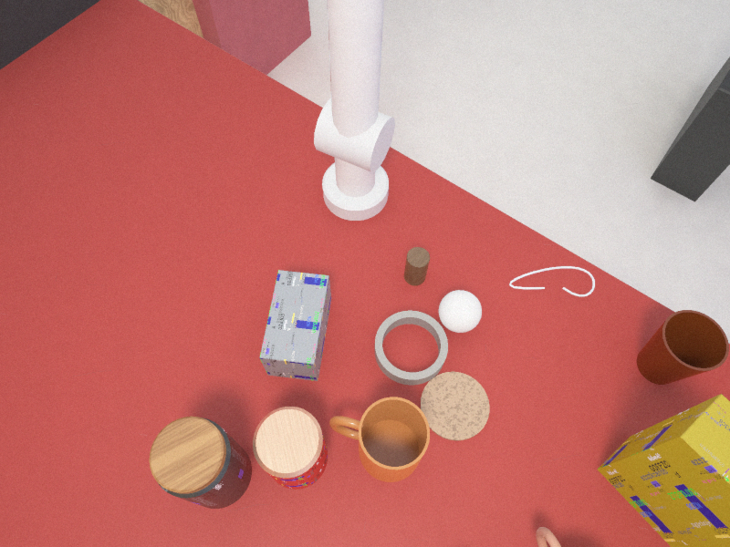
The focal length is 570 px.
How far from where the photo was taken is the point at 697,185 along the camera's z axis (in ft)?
5.520

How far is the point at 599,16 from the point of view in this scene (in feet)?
6.940

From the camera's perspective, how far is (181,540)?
0.650m

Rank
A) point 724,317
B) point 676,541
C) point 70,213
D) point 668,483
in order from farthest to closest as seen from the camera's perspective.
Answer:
point 724,317 > point 70,213 > point 676,541 > point 668,483

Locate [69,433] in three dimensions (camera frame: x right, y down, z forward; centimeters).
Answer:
(-36.8, 19.9, 70.4)

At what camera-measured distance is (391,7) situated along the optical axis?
6.991 ft

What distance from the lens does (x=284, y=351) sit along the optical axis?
2.228 ft

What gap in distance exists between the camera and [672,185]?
173.7 centimetres

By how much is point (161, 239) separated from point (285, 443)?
0.396 m

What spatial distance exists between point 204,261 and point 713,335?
2.200ft

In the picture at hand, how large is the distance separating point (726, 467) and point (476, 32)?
1.900 metres

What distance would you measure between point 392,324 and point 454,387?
4.53 inches

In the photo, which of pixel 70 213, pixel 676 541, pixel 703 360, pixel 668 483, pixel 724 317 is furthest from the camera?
pixel 724 317

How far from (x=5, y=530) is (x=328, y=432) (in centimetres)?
38.7

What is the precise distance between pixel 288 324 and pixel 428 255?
8.17 inches

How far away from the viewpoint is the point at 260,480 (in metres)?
0.680

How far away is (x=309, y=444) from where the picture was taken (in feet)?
1.944

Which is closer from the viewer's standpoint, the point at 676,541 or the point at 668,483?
the point at 668,483

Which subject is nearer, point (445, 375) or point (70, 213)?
point (445, 375)

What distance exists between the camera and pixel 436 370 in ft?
2.358

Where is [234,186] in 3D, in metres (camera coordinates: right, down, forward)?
(-0.203, -0.135, 0.876)

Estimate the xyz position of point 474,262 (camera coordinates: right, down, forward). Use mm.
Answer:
(159, -17, 818)

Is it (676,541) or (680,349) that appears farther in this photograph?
(680,349)
